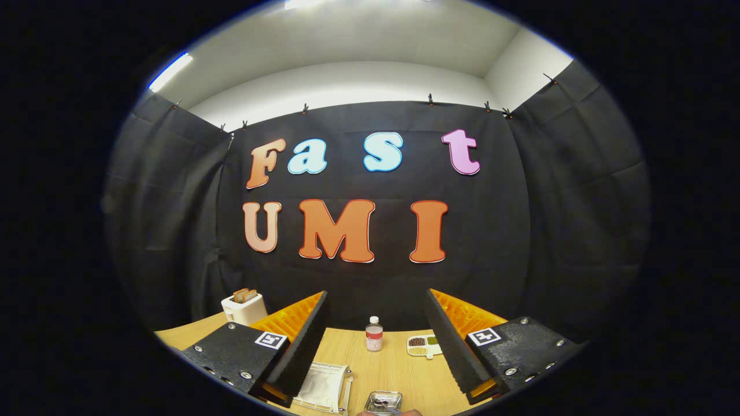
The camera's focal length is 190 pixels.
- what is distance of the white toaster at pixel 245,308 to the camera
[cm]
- about 51.2 cm
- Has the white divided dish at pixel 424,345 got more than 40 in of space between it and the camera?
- no
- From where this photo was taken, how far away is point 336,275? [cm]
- about 77.9 cm
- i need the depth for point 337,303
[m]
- about 0.759 m
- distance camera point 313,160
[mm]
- about 884 mm
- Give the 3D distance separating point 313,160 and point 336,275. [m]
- about 0.648 m
